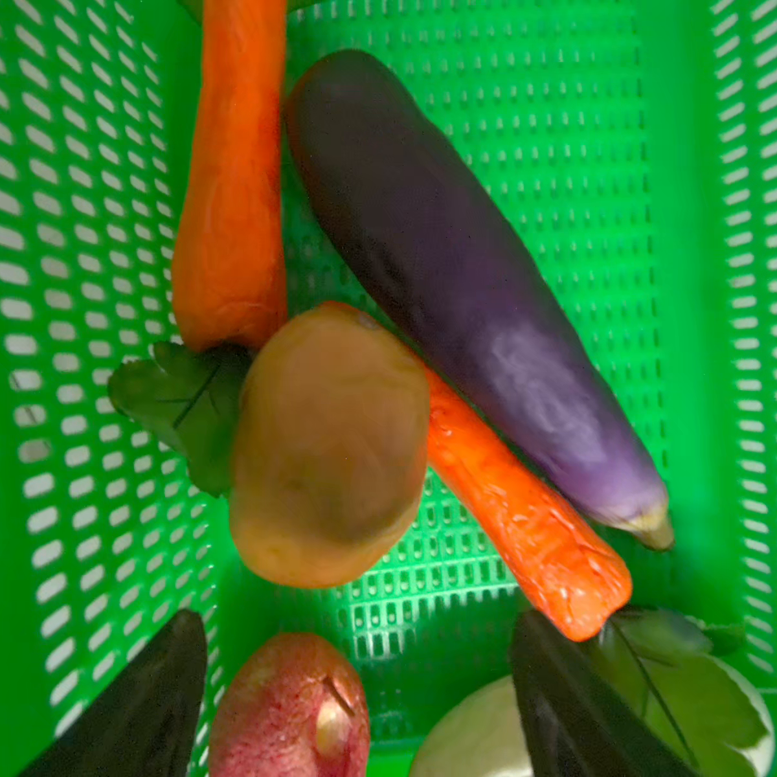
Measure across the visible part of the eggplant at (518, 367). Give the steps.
Actual size ≈ 19.6 cm
Edge pixels: (305, 74), (649, 546)
Size in the image = √((649 − 305)² + (546 − 74)²) = 584 px
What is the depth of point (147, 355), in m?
0.139
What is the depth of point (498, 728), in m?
0.146
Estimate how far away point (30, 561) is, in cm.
10.0
